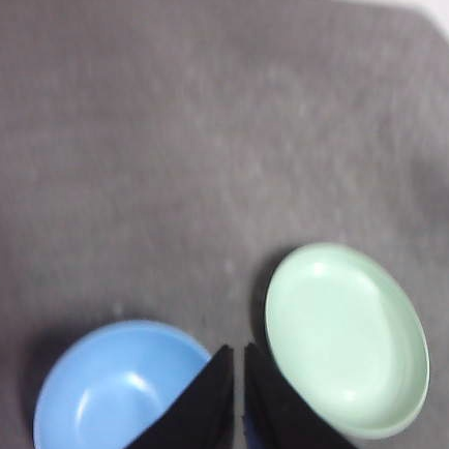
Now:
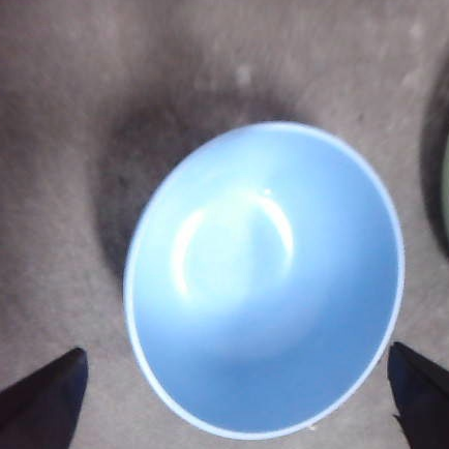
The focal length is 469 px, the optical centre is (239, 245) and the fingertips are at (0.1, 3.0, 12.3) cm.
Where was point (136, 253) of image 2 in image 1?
[38, 424]
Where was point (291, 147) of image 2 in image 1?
[147, 342]
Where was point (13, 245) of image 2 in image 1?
out of view
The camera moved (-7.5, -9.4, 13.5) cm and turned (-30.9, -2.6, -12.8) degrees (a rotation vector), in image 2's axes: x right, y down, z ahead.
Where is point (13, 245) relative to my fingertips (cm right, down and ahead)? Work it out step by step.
Same point in image 1: out of view, so can't triangulate
Estimated depth: about 20.8 cm
Right of the camera = (x - centre x) * depth / focal length = (13 - 239) * 20.8 / 469 = -10.0 cm
Down from the camera = (y - centre y) * depth / focal length = (245 - 245) * 20.8 / 469 = 0.0 cm
Offset = (right, down, depth) - fingertips = (-10.0, 0.0, 20.8) - (0.1, 3.0, 12.3) = (-10.1, -3.0, 8.5) cm
Would closing now pinch that exact spot? no
